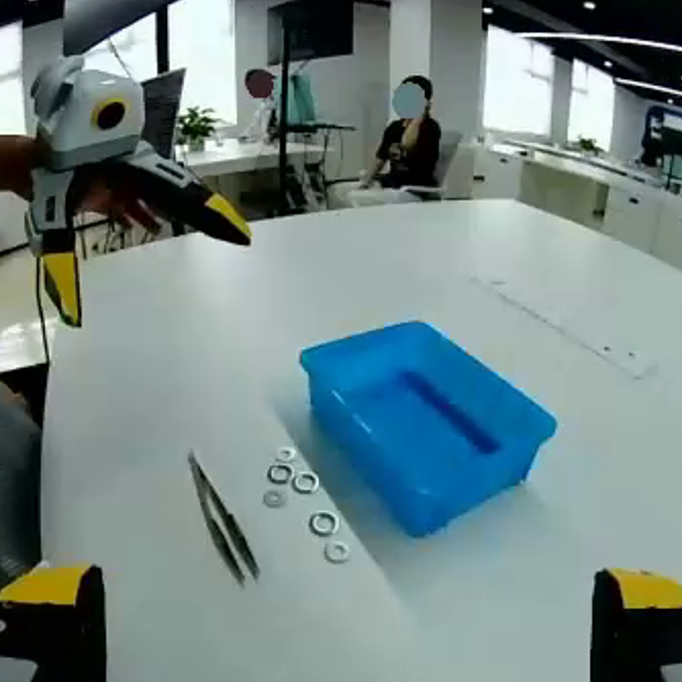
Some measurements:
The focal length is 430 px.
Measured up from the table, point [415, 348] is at 30 mm.
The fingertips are 109 mm off the table.
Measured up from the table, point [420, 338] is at 41 mm.
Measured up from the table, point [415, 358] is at 20 mm.
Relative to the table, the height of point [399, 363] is 15 mm.
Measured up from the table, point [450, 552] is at 0 mm.
